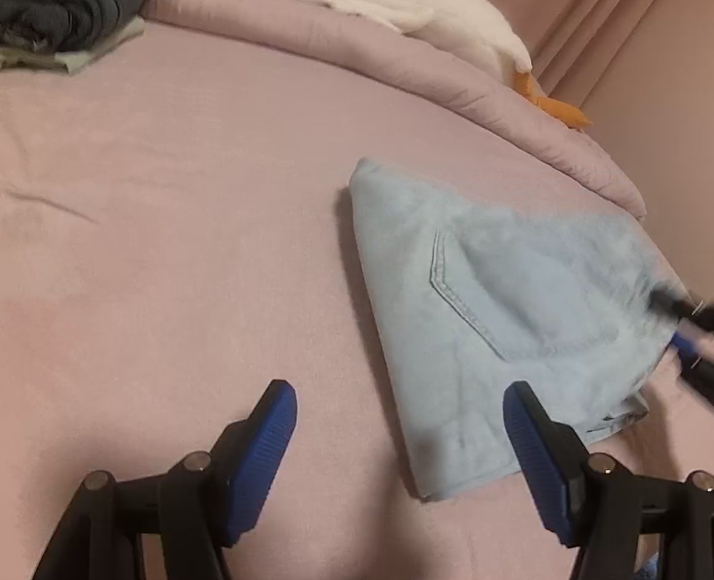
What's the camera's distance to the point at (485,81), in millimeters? Roughly 598 millimeters from the viewpoint.
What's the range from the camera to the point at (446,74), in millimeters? That's 542 millimeters.
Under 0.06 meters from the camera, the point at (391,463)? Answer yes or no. No
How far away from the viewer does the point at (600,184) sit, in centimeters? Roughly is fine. 71 centimeters.
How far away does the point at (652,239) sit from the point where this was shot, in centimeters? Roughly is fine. It's roughly 103 centimeters from the lens.
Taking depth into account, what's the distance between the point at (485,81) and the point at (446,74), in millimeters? Just about 111 millimeters.
